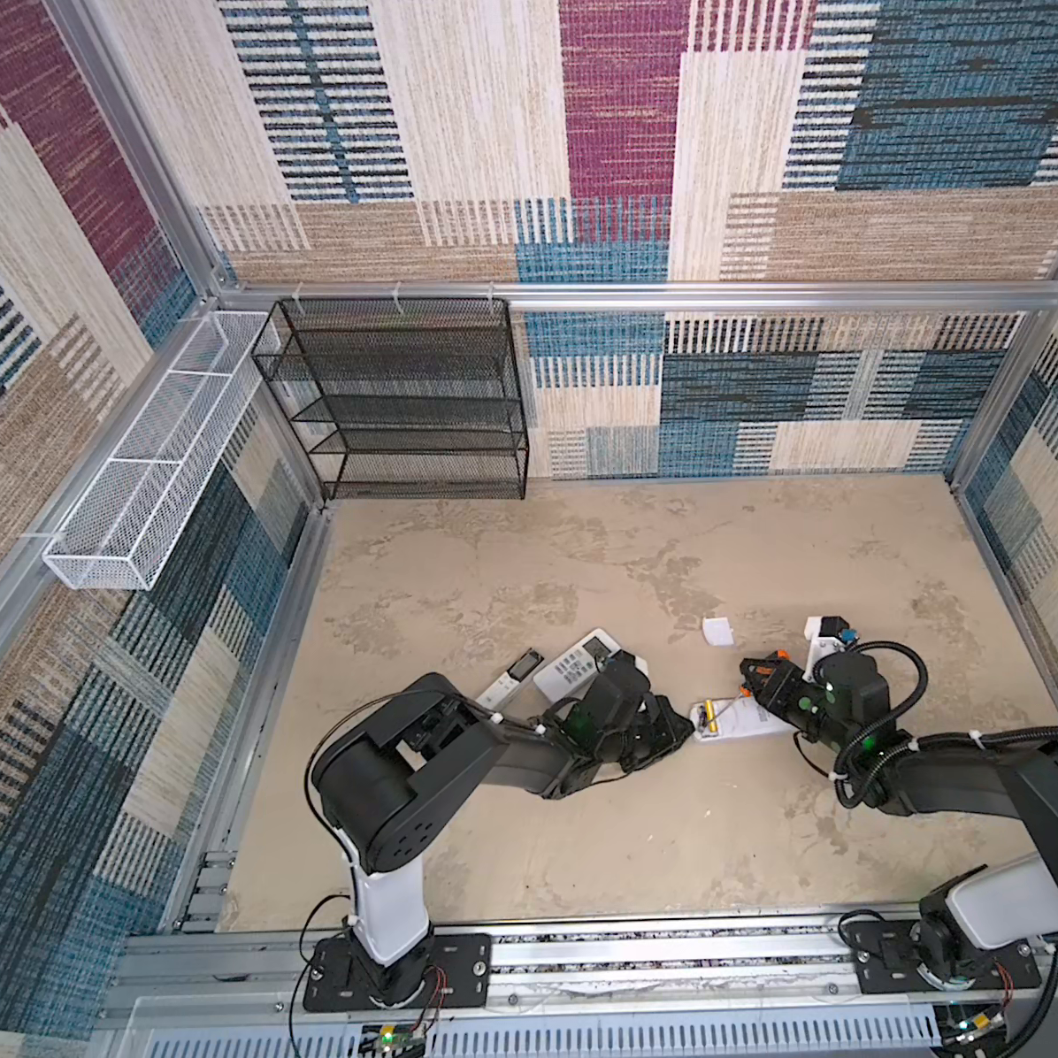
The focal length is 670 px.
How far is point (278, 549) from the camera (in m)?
1.14
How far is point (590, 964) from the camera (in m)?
0.76
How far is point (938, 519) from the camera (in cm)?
119.5
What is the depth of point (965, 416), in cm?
119.7
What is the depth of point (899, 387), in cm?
115.3
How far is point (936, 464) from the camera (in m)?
1.29
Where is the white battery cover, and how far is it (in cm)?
(717, 630), 104.1 cm
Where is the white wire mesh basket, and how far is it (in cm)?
(141, 486), 75.5 cm
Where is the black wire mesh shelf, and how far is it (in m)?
(398, 397), 1.125 m
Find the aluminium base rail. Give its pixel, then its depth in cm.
(739, 989), 73.8 cm
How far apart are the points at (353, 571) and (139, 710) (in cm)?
37.9
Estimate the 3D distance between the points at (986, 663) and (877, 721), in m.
0.40
